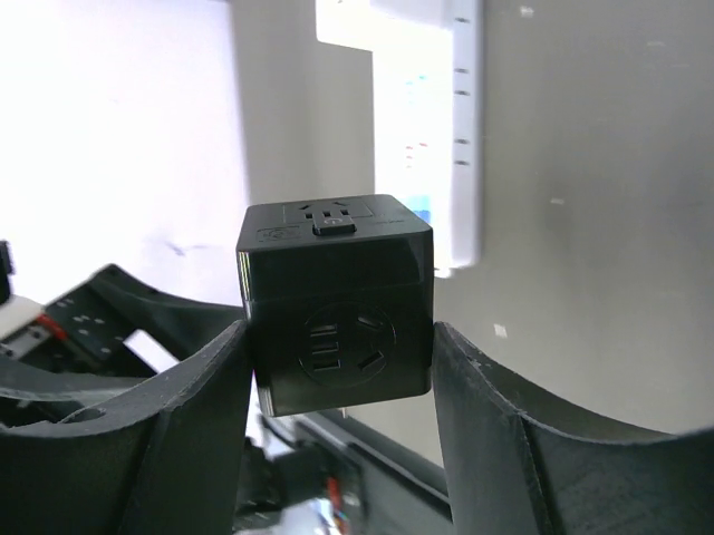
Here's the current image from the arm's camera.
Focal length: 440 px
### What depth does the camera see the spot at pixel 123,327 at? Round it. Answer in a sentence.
Judging by eye, the spot at pixel 123,327 is 30 centimeters from the camera.

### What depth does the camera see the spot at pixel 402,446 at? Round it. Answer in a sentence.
Judging by eye, the spot at pixel 402,446 is 40 centimeters from the camera.

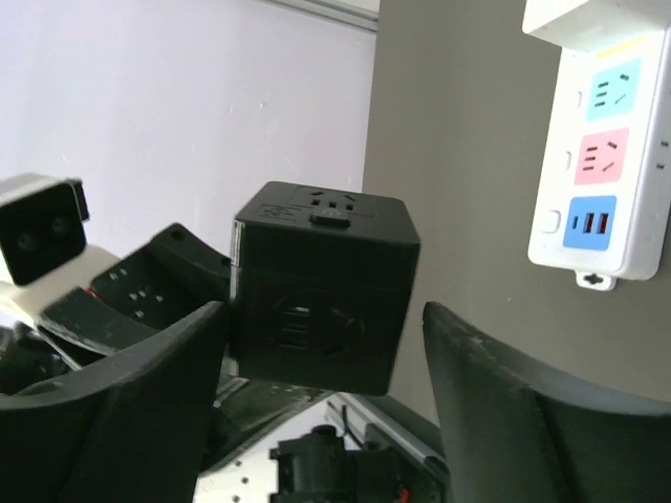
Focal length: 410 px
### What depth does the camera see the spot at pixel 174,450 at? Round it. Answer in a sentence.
Judging by eye, the spot at pixel 174,450 is 10 centimeters from the camera.

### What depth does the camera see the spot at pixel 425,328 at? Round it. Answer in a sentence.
Judging by eye, the spot at pixel 425,328 is 15 centimeters from the camera.

